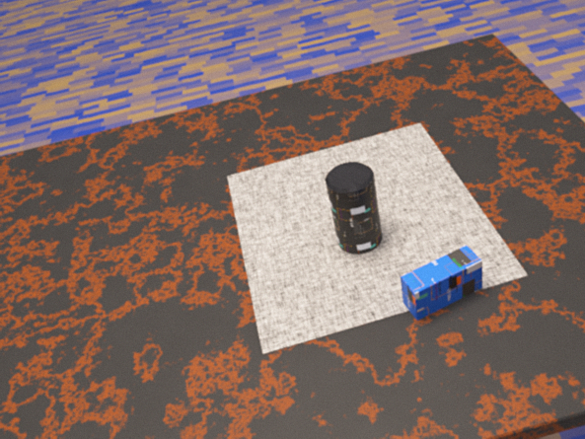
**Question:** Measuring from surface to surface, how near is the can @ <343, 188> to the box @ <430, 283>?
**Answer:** 10.4 cm

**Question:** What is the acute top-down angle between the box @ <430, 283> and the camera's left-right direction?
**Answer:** 23 degrees

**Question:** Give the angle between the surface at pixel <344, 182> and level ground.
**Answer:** 0 degrees

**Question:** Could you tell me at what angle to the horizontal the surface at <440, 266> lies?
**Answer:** 0 degrees

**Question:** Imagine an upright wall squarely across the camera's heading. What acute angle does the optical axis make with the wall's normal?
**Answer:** 40 degrees

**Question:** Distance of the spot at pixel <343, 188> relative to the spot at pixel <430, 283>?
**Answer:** 16.6 cm

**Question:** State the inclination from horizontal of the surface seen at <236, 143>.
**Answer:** 0 degrees

